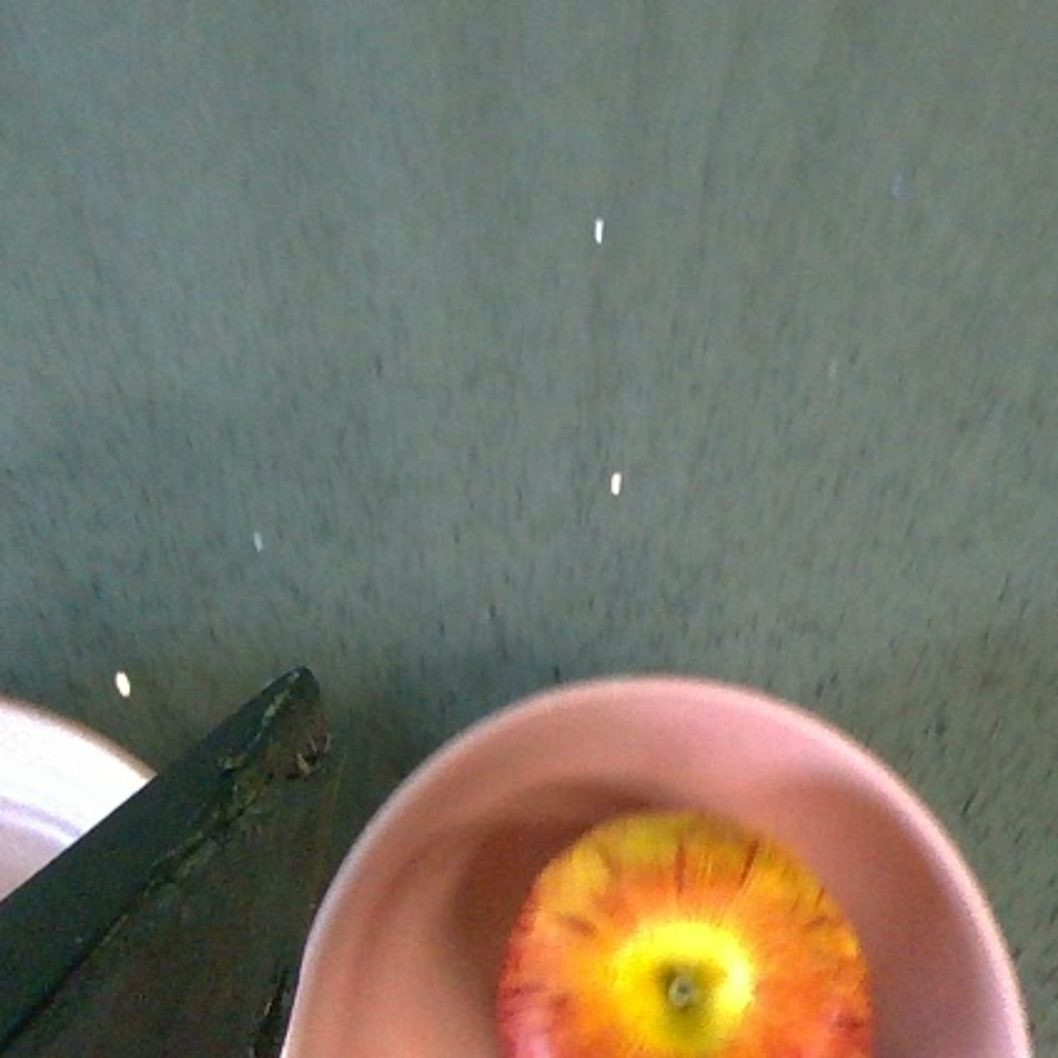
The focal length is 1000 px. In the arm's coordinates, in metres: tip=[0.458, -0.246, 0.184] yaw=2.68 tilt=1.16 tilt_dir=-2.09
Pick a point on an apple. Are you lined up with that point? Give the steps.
Apple: at (684, 979)
Where the gripper would land, going straight down: (609, 893)
Gap right in the picture ≈ 0.013 m
Gap up in the picture ≈ -0.013 m
Picture right, in the arm's axes = (cos(yaw), sin(yaw)) = (cos(2.68), sin(2.68)) = (-0.895, 0.445)
Picture up, in the arm's axes = (-sin(yaw), cos(yaw)) = (-0.445, -0.895)
Move = gap right × picture right + gap up × picture up = 0.013 × (-0.895, 0.445) + (-0.013) × (-0.445, -0.895) = (-0.006, 0.017) m
Target = tip + move = (0.458, -0.246) + (-0.006, 0.017) = (0.452, -0.229) m
Distance to move = √((-0.006)² + 0.017²) = 0.018 m
Lined up (within 0.02 m)? 0.018 < 0.02, so yes
